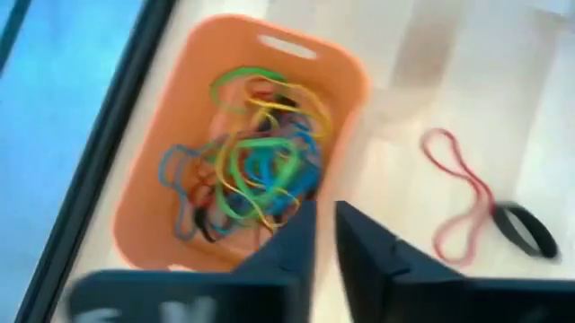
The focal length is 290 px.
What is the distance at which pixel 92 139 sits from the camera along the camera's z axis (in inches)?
11.39

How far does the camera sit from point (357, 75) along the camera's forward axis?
21.3 cm

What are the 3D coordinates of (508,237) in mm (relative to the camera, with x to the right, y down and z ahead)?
(197, 65, 259)

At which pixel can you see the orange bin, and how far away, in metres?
(175,126), 0.242 metres

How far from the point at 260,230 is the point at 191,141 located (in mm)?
104

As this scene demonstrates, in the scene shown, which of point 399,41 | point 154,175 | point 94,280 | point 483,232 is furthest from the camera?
point 399,41

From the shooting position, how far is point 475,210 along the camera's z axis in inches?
10.52

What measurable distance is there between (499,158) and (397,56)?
137mm

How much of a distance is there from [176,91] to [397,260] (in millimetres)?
215

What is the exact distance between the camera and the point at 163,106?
220 millimetres

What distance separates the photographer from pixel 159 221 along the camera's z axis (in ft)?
0.82

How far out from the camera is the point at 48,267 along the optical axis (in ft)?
0.91

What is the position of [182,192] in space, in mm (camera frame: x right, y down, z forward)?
(-100, 26, 270)

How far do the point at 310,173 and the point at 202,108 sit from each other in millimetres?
117

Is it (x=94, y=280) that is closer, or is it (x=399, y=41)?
(x=94, y=280)

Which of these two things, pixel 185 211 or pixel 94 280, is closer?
pixel 94 280

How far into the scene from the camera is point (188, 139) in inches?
10.36

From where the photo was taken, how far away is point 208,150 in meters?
0.28
